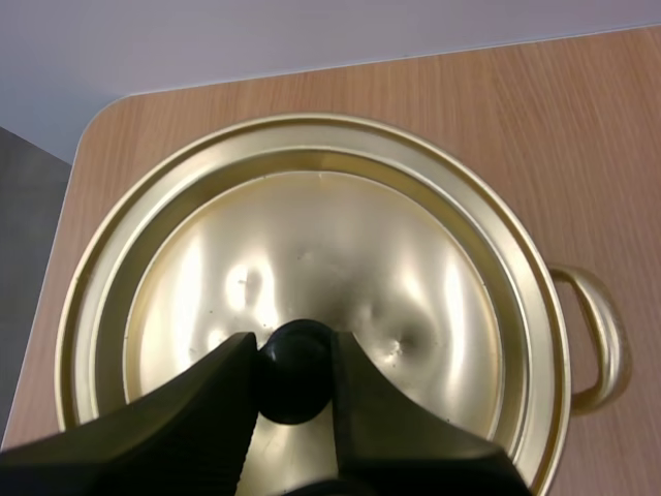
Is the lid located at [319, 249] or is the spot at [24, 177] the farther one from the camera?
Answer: The spot at [24, 177].
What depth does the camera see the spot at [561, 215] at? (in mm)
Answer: 233mm.
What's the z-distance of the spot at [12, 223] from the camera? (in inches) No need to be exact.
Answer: 53in.
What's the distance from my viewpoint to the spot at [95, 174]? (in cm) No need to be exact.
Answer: 32cm.
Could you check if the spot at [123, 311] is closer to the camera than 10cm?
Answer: No.
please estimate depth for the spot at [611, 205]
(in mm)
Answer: 228mm.
